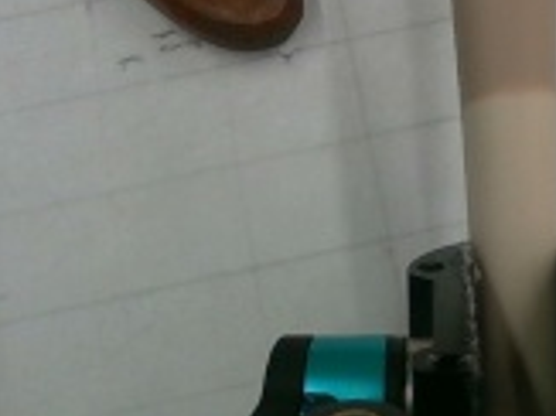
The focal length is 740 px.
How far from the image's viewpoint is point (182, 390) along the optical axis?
0.129 meters

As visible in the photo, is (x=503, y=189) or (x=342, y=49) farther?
(x=342, y=49)

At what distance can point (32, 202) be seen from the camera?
0.479 ft

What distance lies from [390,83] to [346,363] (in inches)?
2.92

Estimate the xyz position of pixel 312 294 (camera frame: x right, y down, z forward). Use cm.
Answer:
(0.6, 1.5, 12.9)

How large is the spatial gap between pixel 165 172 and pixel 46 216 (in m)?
0.022

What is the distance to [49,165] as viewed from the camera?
14.8cm

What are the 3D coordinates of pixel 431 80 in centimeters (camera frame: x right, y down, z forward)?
(2.8, -2.3, 13.6)

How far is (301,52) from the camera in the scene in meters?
0.143

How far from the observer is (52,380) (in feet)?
0.443

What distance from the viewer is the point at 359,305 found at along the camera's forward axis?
126mm

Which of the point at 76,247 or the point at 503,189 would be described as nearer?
the point at 503,189

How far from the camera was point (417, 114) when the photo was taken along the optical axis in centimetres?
13.4

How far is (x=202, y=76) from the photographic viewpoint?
146 millimetres

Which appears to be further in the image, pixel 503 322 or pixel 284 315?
pixel 284 315

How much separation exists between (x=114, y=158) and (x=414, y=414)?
3.55 inches

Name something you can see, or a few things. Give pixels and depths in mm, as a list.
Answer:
- handle (506, 131): 89 mm

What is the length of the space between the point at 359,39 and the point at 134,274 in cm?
5.9
